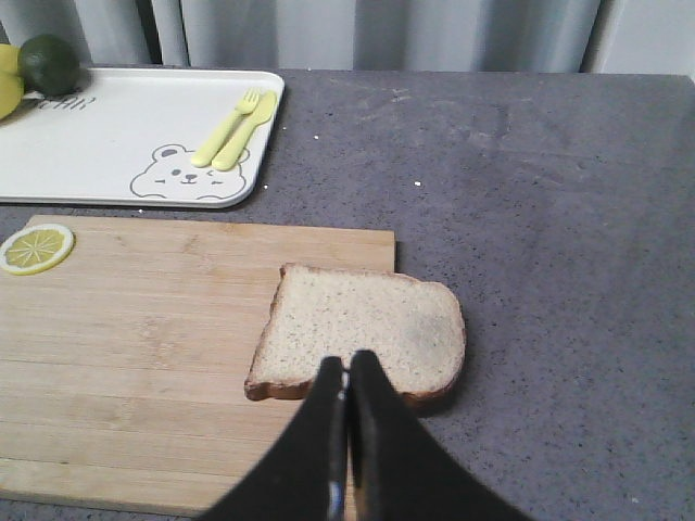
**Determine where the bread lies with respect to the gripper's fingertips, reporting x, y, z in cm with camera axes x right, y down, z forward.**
(-1.5, 1.3, 25.7)

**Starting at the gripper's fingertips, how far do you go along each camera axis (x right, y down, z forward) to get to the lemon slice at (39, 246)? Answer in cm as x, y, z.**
(-25.4, -3.3, 32.7)

